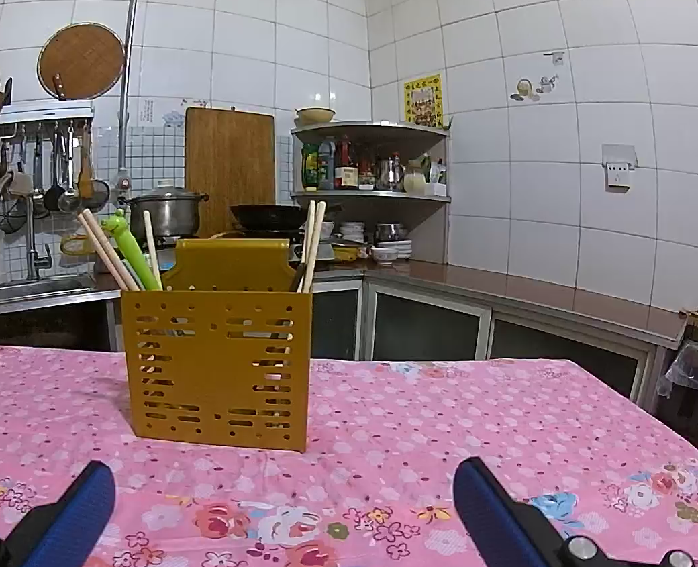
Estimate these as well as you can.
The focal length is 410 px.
Checking: how far is point (x=97, y=443) from my camera right now? Give it in m. Answer: 0.28 m.
what depth is the yellow utensil caddy at pixel (x=217, y=370) at
Give it in m. Answer: 0.30 m.
camera to the floral tabletop at pixel (x=415, y=437) distance pls
Give it in m. Answer: 0.35 m.
Could you estimate how far point (x=329, y=312) is from the camera? Give it in m. Answer: 1.48 m.
Depth check: is point (x=576, y=63) in front of point (x=288, y=501) from the camera's point of view? Write 1 for yes and 0 for no. Answer: 0
